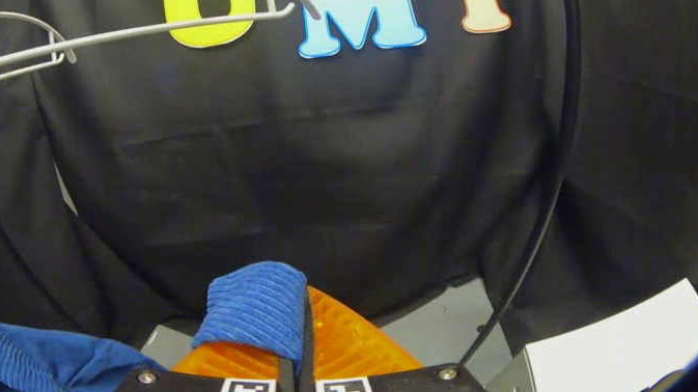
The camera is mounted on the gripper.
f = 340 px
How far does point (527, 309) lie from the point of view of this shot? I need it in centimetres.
114.6
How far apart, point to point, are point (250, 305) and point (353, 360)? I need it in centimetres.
4.5
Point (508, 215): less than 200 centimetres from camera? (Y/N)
Y
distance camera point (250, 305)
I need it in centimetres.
11.6
